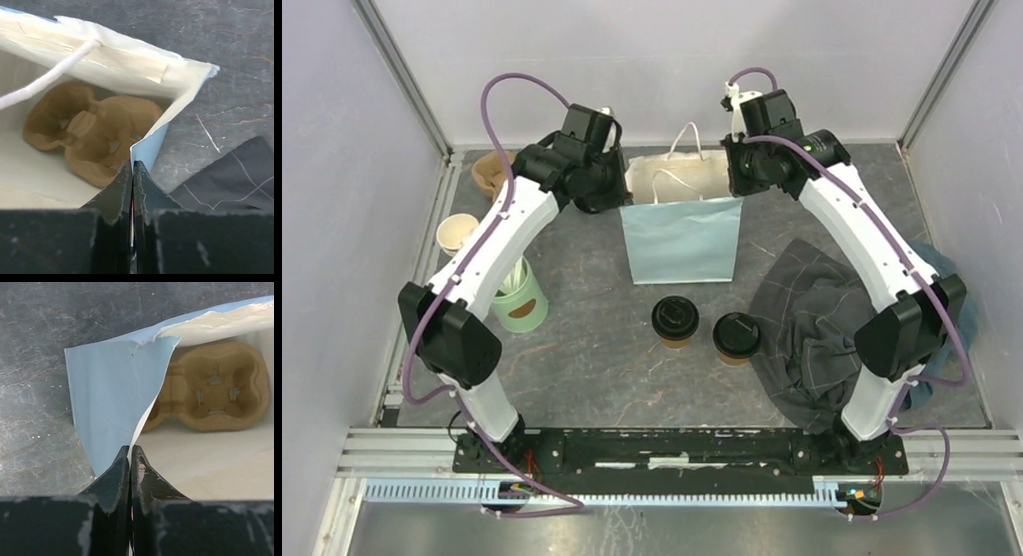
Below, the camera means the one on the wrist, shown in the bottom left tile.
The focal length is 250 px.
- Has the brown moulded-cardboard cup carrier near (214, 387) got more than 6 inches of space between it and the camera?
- Yes.
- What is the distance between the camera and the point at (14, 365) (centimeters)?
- 31.7 centimeters.
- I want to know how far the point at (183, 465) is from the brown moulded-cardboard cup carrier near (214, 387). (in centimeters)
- 12.3 centimeters.
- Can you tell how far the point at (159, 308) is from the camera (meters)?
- 0.372 meters.
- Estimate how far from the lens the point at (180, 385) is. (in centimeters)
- 28.8 centimeters.
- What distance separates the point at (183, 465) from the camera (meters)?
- 0.221 meters.
